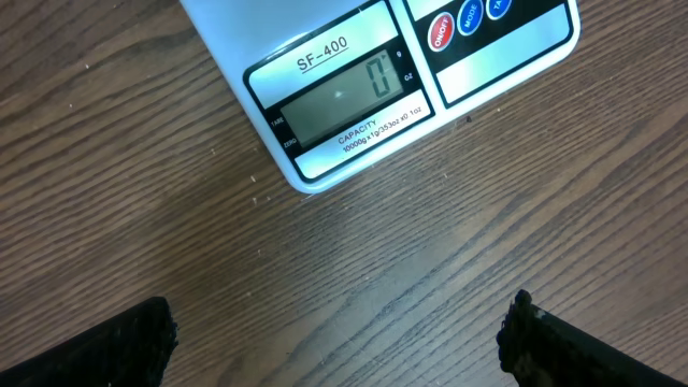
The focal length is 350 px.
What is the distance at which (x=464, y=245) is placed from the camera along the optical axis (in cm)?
19.2

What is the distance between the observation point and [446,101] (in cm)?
15.8

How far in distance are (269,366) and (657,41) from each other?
0.27 meters

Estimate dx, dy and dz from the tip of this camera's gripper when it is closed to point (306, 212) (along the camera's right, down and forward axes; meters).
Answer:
(-0.019, -0.025, 0.083)

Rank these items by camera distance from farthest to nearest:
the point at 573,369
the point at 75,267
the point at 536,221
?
1. the point at 536,221
2. the point at 75,267
3. the point at 573,369

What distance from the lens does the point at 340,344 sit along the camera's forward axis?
197mm

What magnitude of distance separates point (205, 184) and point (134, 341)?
0.10 m

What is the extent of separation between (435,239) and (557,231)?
0.235 feet

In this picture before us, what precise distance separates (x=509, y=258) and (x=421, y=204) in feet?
0.20

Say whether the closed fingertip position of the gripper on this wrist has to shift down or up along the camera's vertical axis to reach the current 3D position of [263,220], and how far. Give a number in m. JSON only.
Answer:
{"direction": "up", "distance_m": 0.020}

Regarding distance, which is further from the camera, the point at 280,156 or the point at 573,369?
the point at 280,156

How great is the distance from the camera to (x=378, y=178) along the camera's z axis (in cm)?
17.9

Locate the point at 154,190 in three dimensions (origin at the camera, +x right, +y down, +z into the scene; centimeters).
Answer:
(-9.2, -0.2, 16.8)

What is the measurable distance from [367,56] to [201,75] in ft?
0.25

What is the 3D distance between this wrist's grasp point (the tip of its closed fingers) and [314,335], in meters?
0.11

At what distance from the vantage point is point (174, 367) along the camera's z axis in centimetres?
18.9

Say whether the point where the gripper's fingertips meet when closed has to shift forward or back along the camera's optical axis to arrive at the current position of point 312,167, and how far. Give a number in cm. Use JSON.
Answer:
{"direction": "forward", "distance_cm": 6.2}

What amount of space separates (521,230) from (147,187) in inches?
7.76

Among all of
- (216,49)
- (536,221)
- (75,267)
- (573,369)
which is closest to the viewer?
(573,369)

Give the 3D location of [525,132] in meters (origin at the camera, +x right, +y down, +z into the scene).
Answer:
(0.094, -0.032, 0.182)

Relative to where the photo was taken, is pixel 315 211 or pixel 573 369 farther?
pixel 315 211

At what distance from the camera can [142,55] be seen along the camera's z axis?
0.508 ft

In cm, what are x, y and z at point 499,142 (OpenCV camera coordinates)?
(8.0, -2.7, 18.2)

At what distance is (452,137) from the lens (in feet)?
0.58

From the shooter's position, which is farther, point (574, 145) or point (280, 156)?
point (574, 145)

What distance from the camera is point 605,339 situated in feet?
0.71

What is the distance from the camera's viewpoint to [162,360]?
91 millimetres
